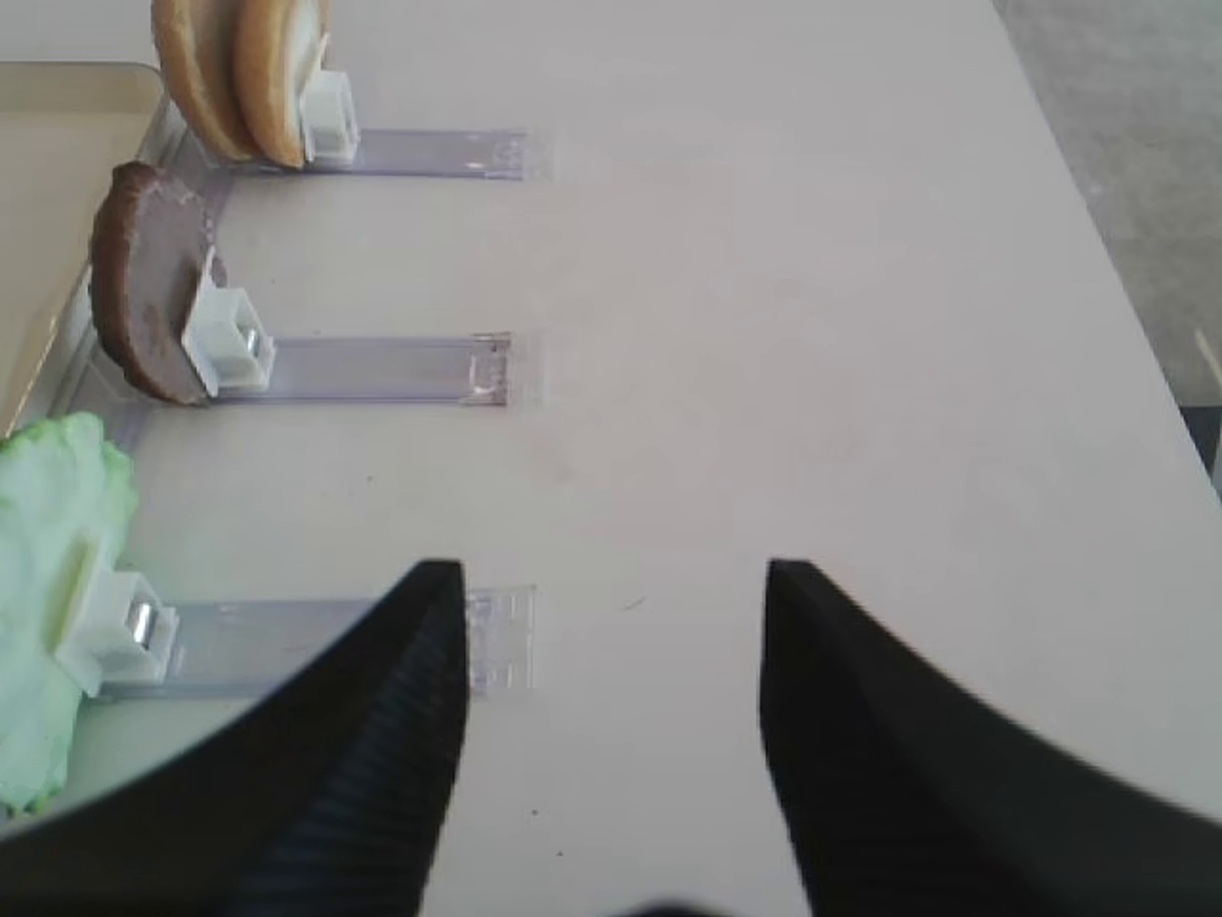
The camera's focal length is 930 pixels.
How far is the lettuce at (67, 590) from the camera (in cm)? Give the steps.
Actual size ≈ 10.9 cm
Opposite edges: (67, 415), (67, 772)
Size in pixels = 772 − 415 = 357 px
Depth = focal length × actual size / size in pixels = 930 × 10.9 / 357 = 28.4 cm
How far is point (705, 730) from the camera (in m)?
0.32
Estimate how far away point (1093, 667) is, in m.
0.34
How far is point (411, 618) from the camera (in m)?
0.10
